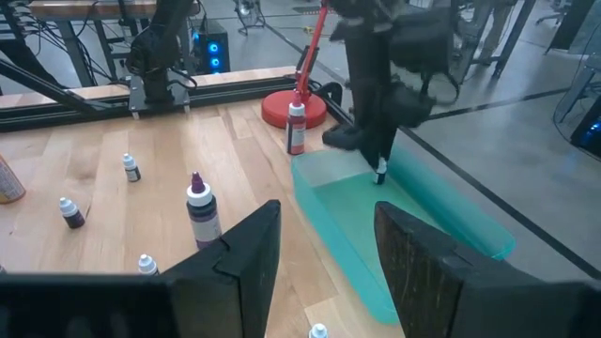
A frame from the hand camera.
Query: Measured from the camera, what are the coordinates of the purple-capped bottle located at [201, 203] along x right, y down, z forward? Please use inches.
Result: (-4.4, 1.6, 13.8)
